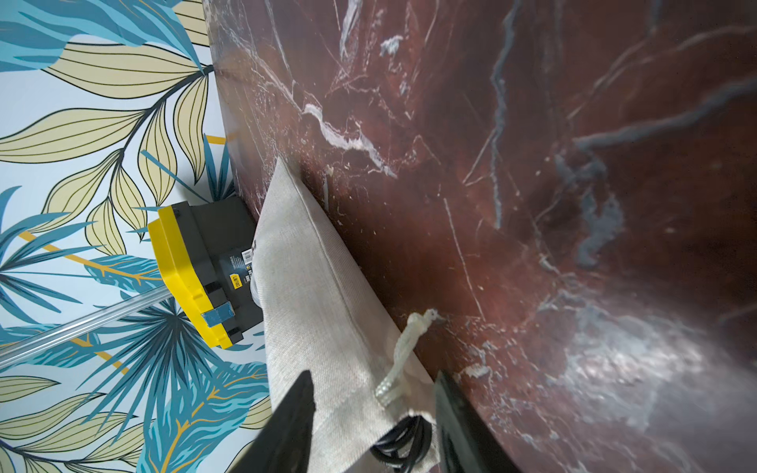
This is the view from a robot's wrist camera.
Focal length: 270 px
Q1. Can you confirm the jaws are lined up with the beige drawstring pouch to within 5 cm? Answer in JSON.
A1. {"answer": true}

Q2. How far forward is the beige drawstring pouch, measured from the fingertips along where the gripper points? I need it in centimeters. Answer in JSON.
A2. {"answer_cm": 4.5}

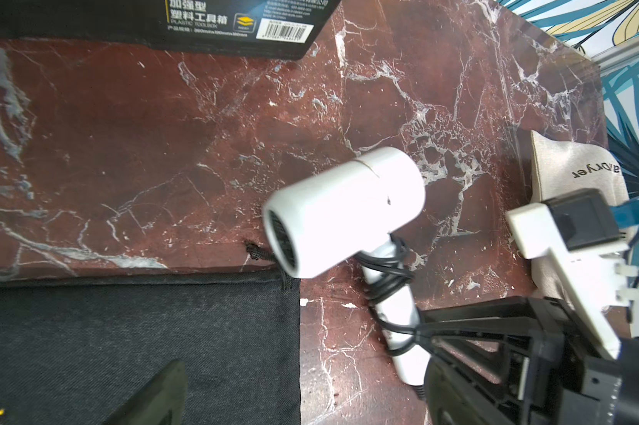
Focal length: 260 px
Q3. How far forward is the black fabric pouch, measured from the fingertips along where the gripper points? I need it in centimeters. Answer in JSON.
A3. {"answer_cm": 4.0}

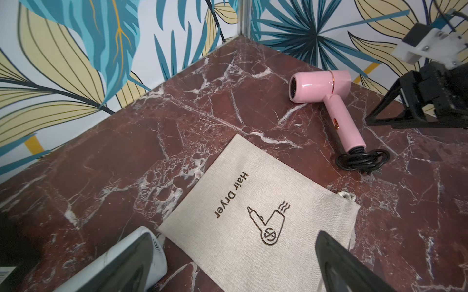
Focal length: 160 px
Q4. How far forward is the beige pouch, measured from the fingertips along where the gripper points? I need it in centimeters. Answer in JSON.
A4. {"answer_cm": 12.6}

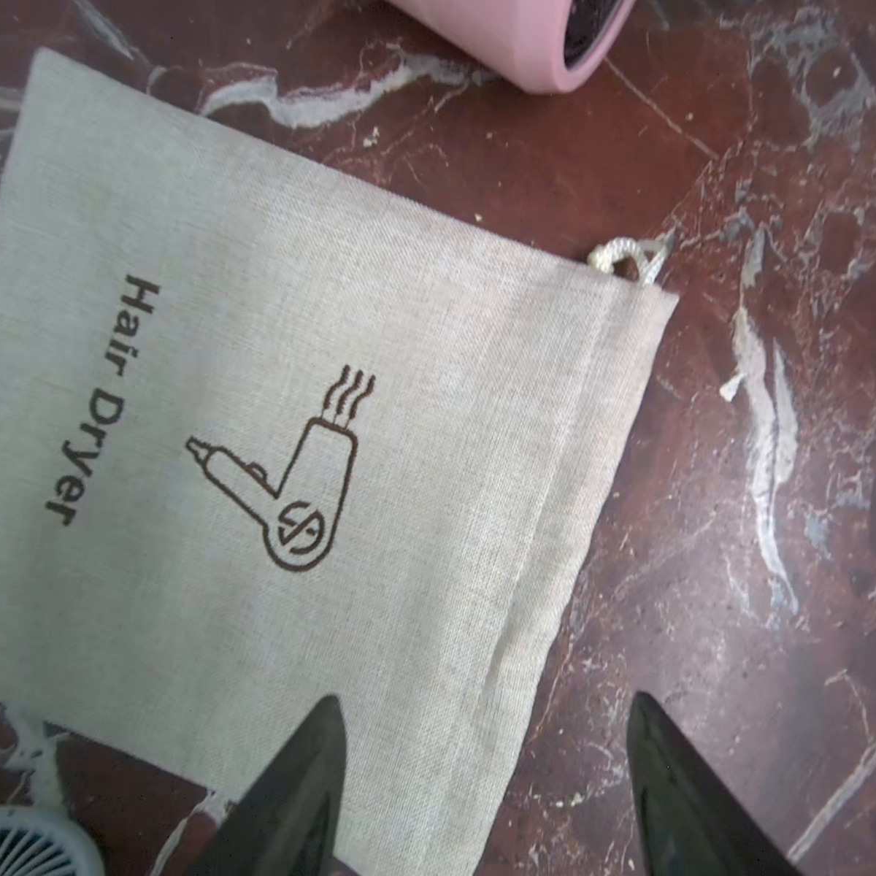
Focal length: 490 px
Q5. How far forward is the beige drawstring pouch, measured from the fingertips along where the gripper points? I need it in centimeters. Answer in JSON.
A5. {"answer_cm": 9.3}

